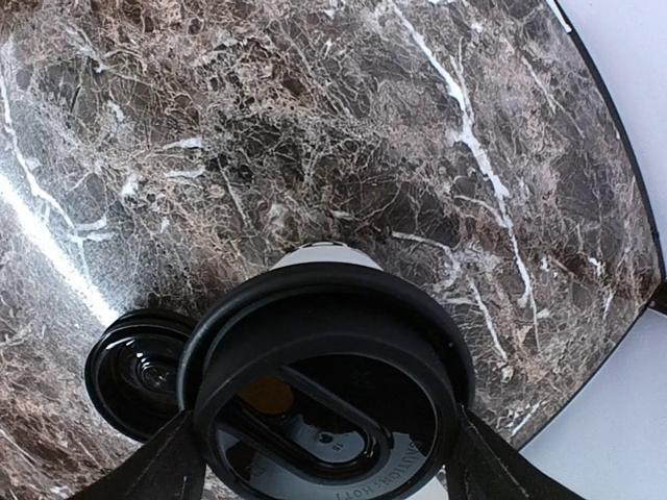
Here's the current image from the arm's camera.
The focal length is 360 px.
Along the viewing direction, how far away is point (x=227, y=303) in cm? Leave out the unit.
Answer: 9.3
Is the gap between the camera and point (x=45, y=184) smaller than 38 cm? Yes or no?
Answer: Yes
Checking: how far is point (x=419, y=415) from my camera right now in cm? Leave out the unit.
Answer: 8.9
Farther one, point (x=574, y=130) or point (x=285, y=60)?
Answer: point (x=574, y=130)
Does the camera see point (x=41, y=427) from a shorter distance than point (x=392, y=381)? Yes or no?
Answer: No
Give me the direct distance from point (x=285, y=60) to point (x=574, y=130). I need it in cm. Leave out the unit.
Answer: 22.1
